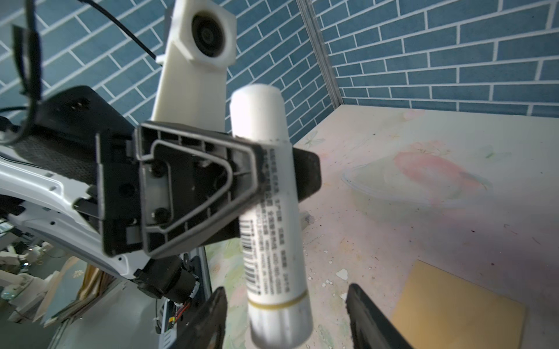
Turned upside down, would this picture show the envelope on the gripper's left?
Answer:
yes
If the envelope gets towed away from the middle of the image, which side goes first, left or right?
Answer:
right
